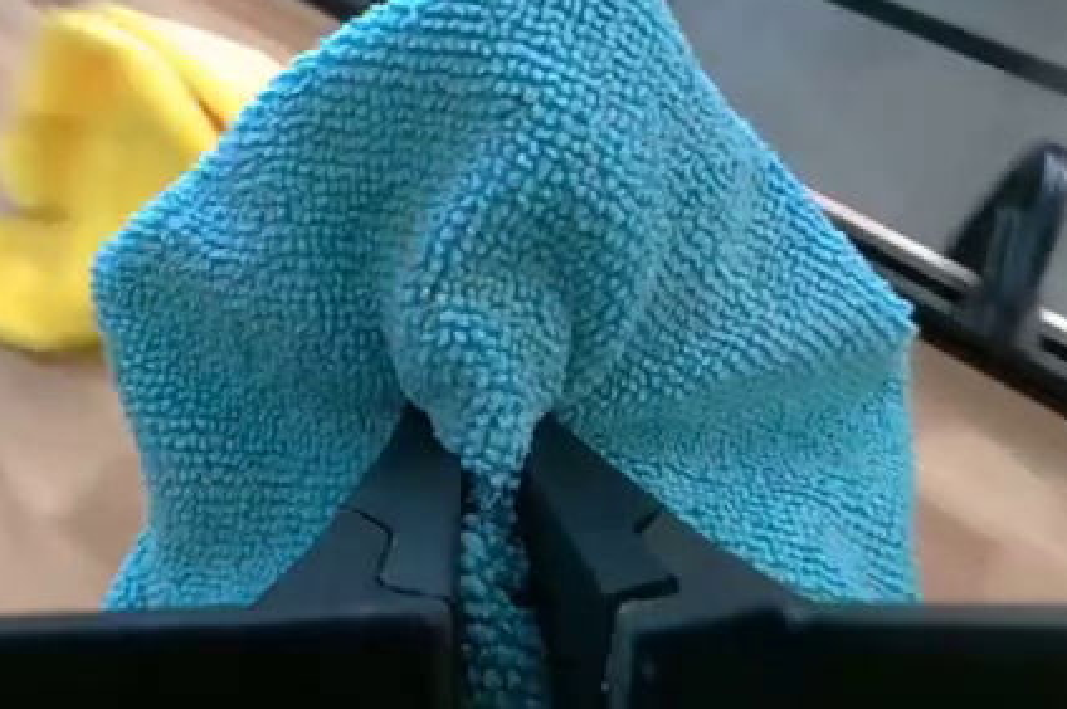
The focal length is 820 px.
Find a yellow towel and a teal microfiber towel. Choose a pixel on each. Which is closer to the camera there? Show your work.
Yellow towel: at (139, 86), depth ≈ 33.8 cm
Teal microfiber towel: at (491, 230), depth ≈ 9.4 cm
Comparison: 9.4 < 33.8
Closer: teal microfiber towel
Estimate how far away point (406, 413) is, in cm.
10.1
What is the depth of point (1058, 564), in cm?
27.9
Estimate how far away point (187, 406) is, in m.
0.113
